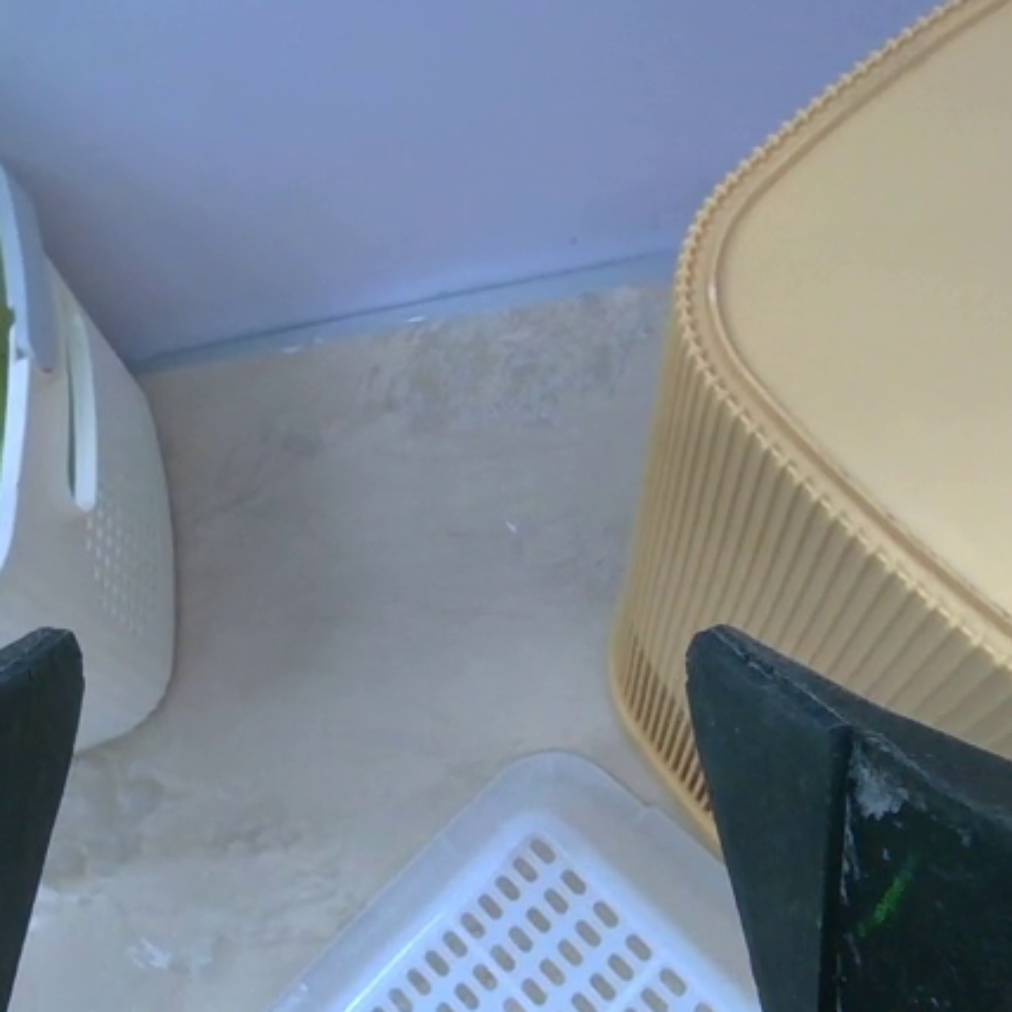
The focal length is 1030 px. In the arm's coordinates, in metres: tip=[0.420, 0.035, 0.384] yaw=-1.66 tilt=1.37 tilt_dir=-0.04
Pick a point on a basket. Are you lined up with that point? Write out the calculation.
Basket: pixel (1010, 488)
Where the gripper would land, going straight down: (546, 895)
Offset right in the image ≈ 0.120 m
Offset up in the image ≈ 0.054 m
Image right, in the arm's axes = (cos(yaw), sin(yaw)) = (cos(-1.66), sin(-1.66)) = (-0.089, -0.996)
Image up, in the arm's axes = (-sin(yaw), cos(yaw)) = (0.996, -0.089)
Move = offset right * image right + offset up * image up = 0.120 * (-0.089, -0.996) + 0.054 * (0.996, -0.089) = (0.043, -0.124) m
Target = tip + move = (0.420, 0.035) + (0.043, -0.124) = (0.463, -0.089) m
Distance to move = sqrt(0.043^2 + (-0.124)^2) = 0.131 m
Lined up (within 0.02 m)? 0.131 >= 0.02, so no
